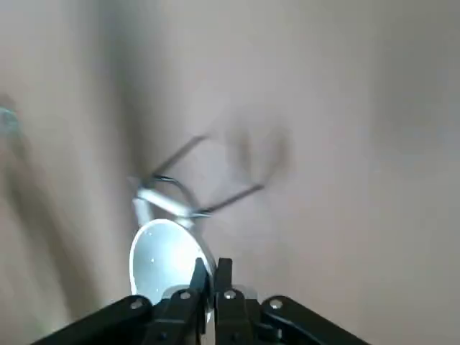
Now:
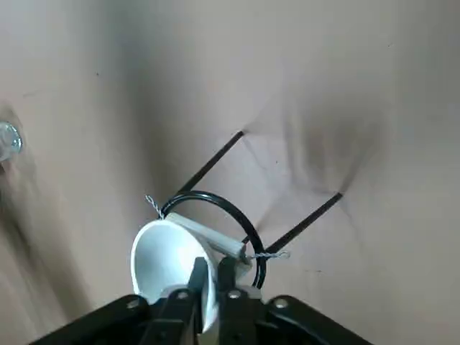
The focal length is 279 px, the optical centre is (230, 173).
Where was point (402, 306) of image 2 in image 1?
[298, 262]
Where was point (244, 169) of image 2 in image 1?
[200, 162]
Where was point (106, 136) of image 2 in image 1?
[96, 127]
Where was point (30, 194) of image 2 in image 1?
[21, 168]
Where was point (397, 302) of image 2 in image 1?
[294, 259]
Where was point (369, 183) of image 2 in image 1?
[279, 178]
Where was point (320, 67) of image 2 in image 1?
[252, 98]
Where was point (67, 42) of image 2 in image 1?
[68, 49]
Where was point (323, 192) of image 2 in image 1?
[250, 183]
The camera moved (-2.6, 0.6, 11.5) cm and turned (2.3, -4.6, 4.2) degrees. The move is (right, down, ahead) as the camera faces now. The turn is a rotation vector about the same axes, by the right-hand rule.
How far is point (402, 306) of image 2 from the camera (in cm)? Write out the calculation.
In image 1: (298, 262)
Lens distortion: small
Without the rotation = (298, 262) rotated by (-2.3, 4.6, -4.2) degrees = (330, 271)
Disparity in x = 330 − 402 = -72 px
Pixels from centre = 330 − 230 = 100 px
Depth = (focal length × move right − pixels from centre × move ahead) ÷ disparity = (279 × (-2.6) − 100 × 11.5) ÷ (-72) = (-725.4 − 1150) ÷ (-72) = -1875.4 ÷ (-72) = 26.0 cm
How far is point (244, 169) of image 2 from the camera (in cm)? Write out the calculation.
In image 1: (200, 162)
Lens distortion: small
Without the rotation = (200, 162) rotated by (-2.3, 4.6, -4.2) degrees = (222, 175)
Disparity in x = 222 − 244 = -22 px
Pixels from centre = 222 − 230 = -8 px
Depth = (focal length × move right − pixels from centre × move ahead) ÷ disparity = (279 × (-2.6) − (-8) × 11.5) ÷ (-22) = (-725.4 − (-92)) ÷ (-22) = -633.4 ÷ (-22) = 28.8 cm
